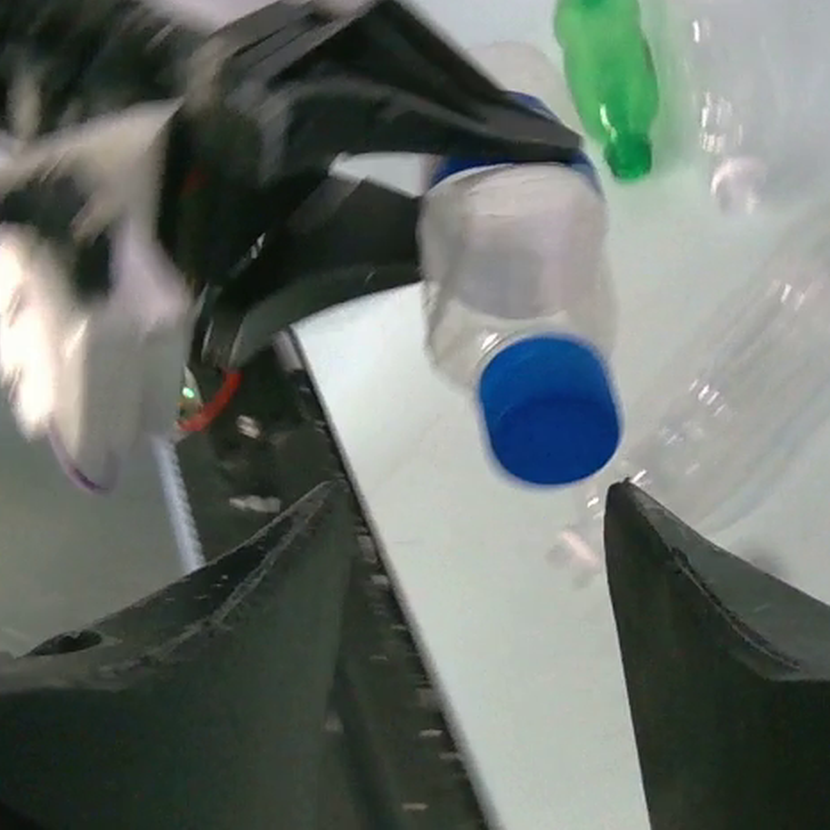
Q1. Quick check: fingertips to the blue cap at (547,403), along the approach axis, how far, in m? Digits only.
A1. 0.018

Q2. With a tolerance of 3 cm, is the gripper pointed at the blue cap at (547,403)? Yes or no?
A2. yes

